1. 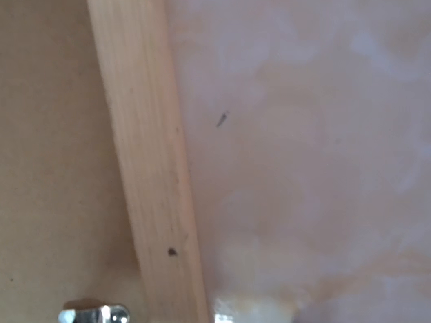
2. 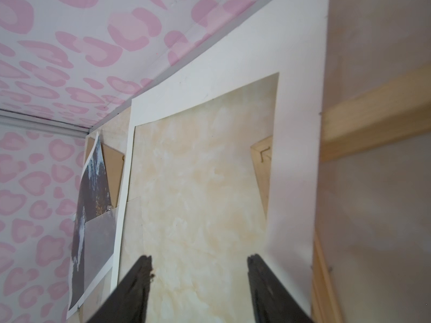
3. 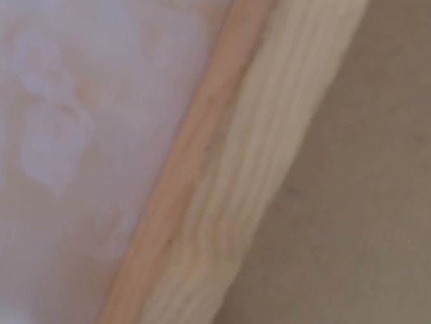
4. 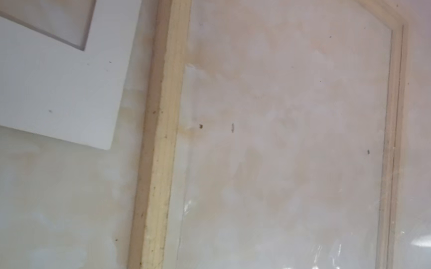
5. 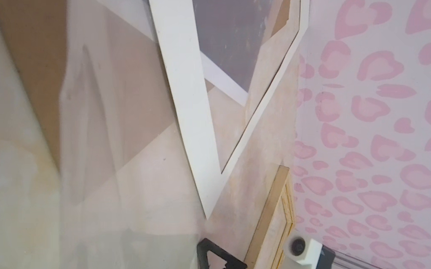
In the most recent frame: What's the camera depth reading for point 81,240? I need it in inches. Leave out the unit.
6.5

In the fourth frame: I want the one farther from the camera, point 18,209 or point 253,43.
point 253,43

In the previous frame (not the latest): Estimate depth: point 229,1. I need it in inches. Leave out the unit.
11.0

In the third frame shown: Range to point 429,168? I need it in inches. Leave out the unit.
4.4

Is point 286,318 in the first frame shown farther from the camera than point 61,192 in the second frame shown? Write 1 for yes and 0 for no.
0

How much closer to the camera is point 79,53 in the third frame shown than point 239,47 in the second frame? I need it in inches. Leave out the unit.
3.1

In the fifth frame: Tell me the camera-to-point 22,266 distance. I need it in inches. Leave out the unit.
5.2

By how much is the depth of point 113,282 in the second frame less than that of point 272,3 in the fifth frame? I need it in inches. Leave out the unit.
3.3

